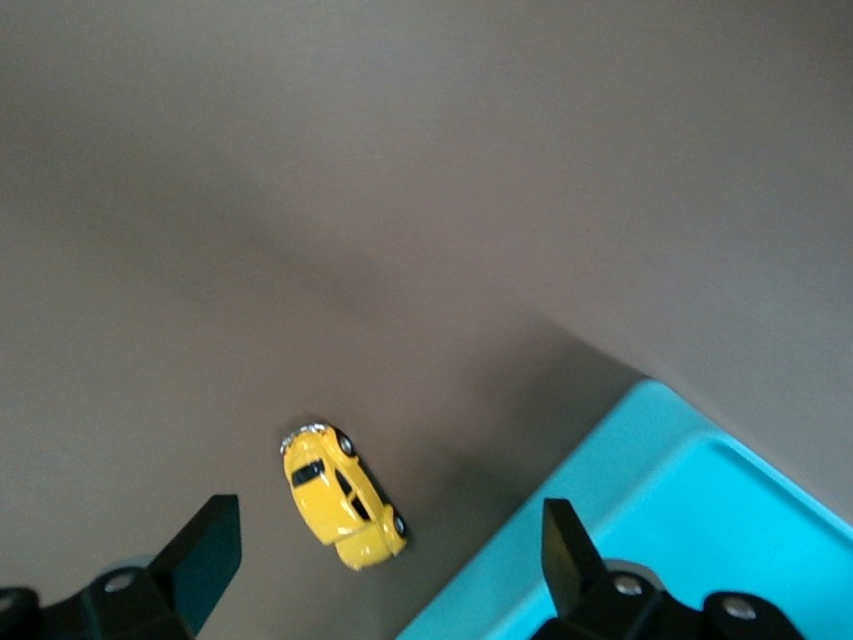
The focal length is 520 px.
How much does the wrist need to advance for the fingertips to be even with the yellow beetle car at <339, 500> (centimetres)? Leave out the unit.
16.1
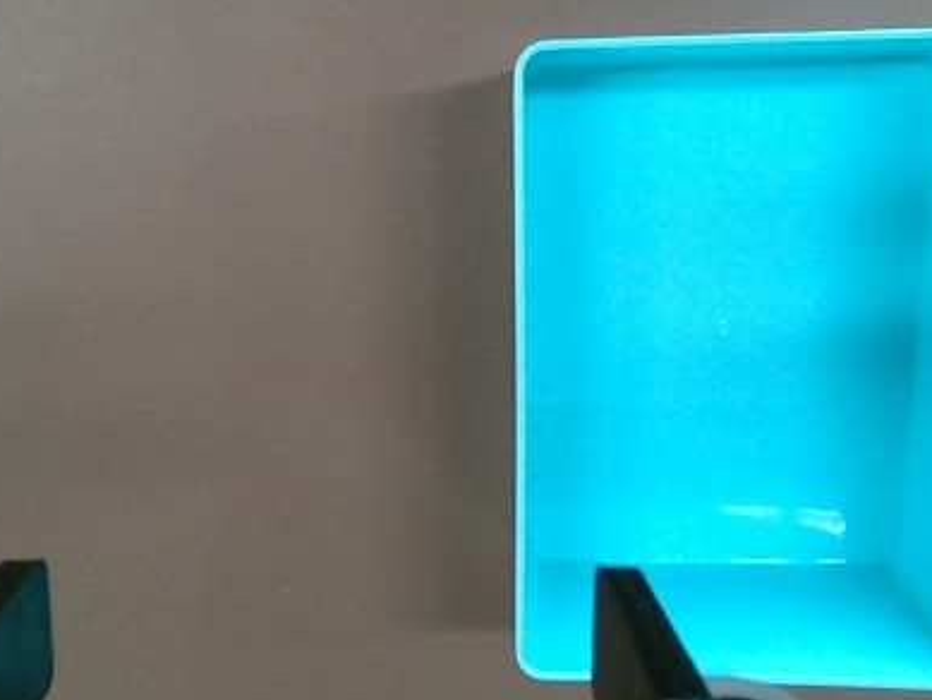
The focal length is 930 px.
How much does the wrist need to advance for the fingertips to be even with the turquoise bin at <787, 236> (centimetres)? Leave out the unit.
35.4
